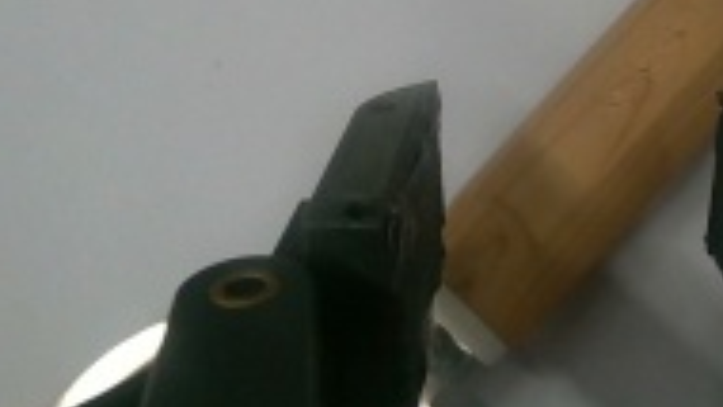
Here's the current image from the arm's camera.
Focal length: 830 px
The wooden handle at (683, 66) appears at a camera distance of 11 cm.
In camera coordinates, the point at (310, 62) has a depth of 16 cm.
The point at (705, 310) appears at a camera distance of 12 cm.
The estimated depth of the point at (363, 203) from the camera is 8 cm.
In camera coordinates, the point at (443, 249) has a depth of 12 cm.
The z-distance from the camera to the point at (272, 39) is 16 cm.
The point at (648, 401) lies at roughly 12 cm from the camera.
